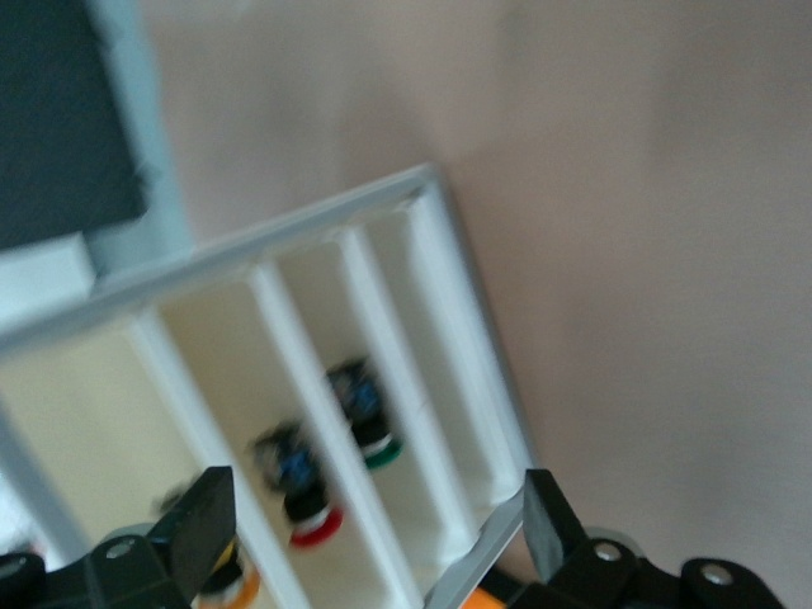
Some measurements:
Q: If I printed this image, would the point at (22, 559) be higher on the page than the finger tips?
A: no
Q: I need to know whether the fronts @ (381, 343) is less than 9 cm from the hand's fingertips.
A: no
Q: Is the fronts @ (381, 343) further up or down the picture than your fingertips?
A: up
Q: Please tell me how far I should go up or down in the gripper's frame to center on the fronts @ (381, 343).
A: up 2.4 cm
